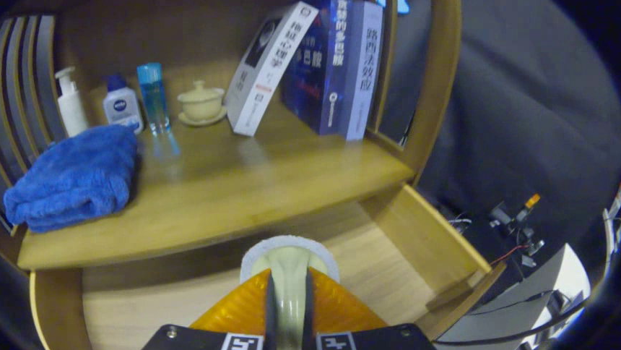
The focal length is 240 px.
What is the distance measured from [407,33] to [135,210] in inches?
35.03

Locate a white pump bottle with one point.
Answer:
(69,103)

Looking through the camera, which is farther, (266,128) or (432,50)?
(266,128)

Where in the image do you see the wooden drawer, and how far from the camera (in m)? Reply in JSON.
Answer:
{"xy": [141, 307], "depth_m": 0.194}

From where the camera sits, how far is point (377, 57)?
287 mm

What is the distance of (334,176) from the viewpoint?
0.917ft

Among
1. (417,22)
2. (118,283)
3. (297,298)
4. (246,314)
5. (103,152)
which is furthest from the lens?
(417,22)

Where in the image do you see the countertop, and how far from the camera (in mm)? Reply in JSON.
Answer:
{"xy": [264, 184], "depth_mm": 256}

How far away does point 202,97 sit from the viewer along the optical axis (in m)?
0.326

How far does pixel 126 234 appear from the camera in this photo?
16.9 cm

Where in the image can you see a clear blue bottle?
[152,97]

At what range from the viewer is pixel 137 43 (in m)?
0.280

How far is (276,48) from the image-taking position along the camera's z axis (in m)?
0.275

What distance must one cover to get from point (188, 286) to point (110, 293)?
0.418ft

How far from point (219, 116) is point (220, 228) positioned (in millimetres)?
253

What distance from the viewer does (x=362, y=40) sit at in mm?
263

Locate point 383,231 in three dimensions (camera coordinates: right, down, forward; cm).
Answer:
(11.7, 10.1, 35.7)

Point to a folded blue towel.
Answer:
(73, 177)

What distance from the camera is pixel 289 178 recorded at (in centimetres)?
26.9

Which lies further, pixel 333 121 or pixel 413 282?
pixel 333 121

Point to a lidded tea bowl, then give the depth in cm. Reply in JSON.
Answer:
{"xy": [201, 103], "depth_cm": 32.8}

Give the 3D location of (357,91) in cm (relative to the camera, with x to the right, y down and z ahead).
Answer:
(6.8, -13.4, 31.1)

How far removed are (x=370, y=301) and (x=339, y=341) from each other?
0.781 ft
